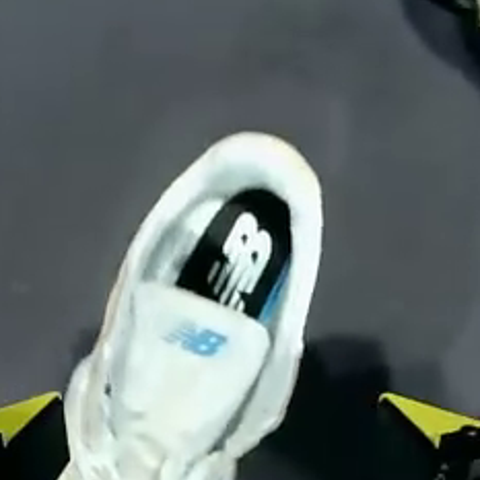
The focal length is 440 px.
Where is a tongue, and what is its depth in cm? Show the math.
Position in the image: (196, 351)
Edge pixels: (127, 351), (244, 397)
Size in pixels = sqrt((244 - 127)^2 + (397 - 351)^2) = 126 px
Actual size ≈ 5.6 cm
Distance = focal length * actual size / size in pixels = 440 * 5.6 / 126 = 19.6 cm
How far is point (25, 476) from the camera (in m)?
0.08
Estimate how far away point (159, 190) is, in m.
0.30
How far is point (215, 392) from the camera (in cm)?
18.3
